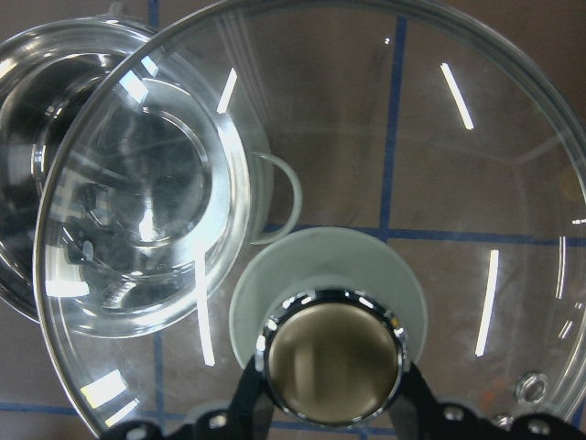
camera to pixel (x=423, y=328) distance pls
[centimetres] 15.5 centimetres.
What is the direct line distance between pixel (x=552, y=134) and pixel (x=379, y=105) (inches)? 10.2 inches.
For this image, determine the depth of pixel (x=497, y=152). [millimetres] 412 millimetres.
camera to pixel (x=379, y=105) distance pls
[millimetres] 419 millimetres.
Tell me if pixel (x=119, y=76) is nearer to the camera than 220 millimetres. Yes.
